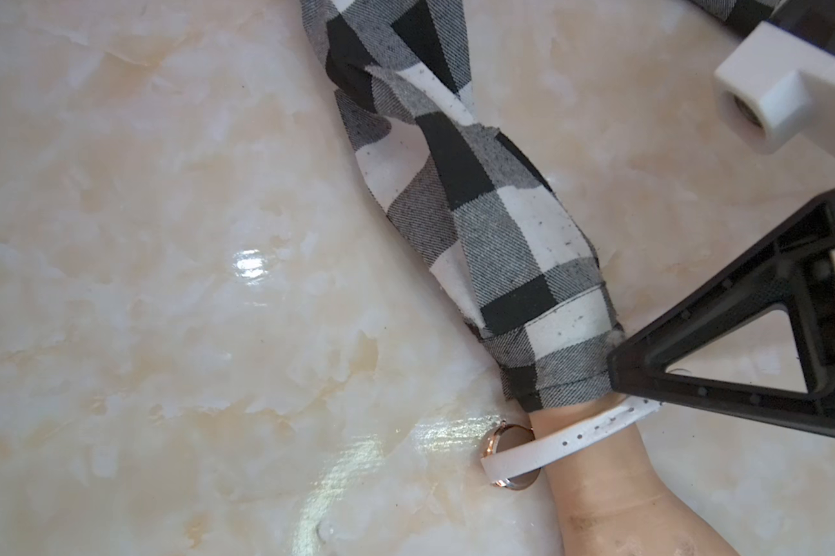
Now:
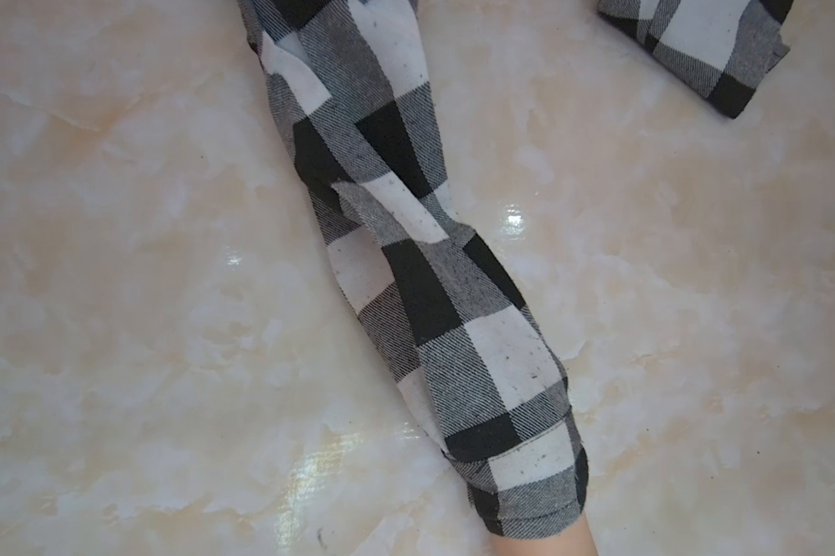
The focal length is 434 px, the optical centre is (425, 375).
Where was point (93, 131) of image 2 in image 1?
[144, 67]
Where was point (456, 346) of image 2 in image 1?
[489, 210]
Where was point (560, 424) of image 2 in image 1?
[595, 290]
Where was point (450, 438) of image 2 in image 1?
[485, 308]
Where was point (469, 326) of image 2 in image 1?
[502, 192]
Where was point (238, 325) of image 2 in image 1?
[277, 238]
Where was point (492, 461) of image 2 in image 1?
[529, 326]
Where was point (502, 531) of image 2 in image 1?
[541, 402]
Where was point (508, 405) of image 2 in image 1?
[543, 267]
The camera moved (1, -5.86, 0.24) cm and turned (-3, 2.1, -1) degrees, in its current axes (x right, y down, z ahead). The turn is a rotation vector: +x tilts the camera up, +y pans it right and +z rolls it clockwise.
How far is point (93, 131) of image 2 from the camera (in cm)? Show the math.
Same point in image 1: (144, 67)
Lens distortion: small, but non-square pixels can throw off triangulation
Depth by eye ≈ 22.6 cm
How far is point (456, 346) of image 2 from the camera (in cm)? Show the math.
Same point in image 1: (489, 210)
Lens distortion: small, but non-square pixels can throw off triangulation
Depth by eye ≈ 16.6 cm
